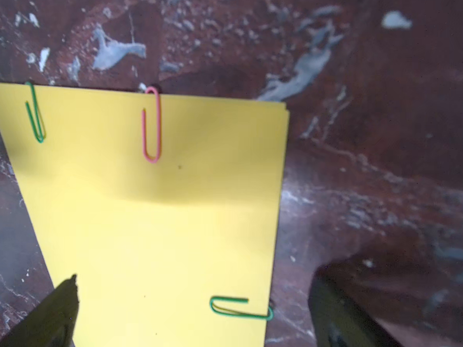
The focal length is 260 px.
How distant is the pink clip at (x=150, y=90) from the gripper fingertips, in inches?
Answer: About 3 in.
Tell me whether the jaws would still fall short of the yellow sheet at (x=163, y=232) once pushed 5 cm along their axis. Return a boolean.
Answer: False
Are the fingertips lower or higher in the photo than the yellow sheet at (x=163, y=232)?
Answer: In the photo, the fingertips appear lower than the yellow sheet at (x=163, y=232).
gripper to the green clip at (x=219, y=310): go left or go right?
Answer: Should be right.
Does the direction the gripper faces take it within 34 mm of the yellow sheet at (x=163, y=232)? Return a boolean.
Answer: True
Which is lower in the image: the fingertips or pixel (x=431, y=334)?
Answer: Pixel (x=431, y=334) is lower in the image.
